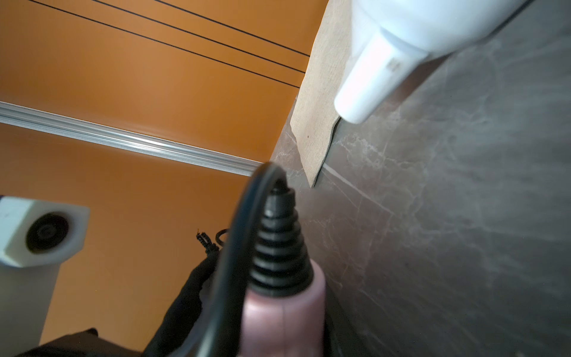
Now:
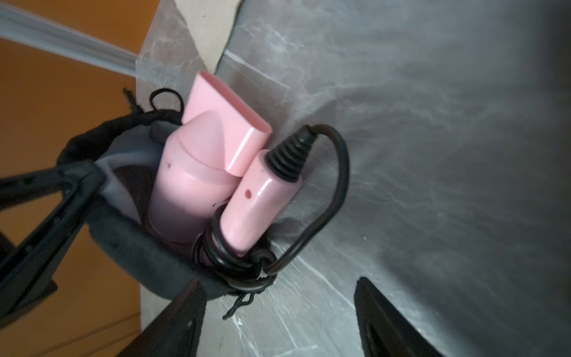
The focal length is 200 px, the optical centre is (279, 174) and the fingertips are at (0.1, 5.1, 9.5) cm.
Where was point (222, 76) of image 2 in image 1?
[320, 188]
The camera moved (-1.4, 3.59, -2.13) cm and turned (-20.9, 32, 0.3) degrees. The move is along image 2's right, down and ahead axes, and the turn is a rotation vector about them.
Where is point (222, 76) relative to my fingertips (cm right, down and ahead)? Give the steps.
Same point in image 1: (320, 188)
Lens distortion: small, but non-square pixels can throw off triangulation
Depth ≈ 22.3 cm
Right of the camera ≈ -6.3 cm
Down from the camera ≈ -10.2 cm
Offset = (right, down, depth) - fingertips = (-6.3, -10.2, 22.3) - (0.1, 5.1, 9.5) = (-6.4, -15.3, 12.8) cm
Is that point where the fingertips would close? no
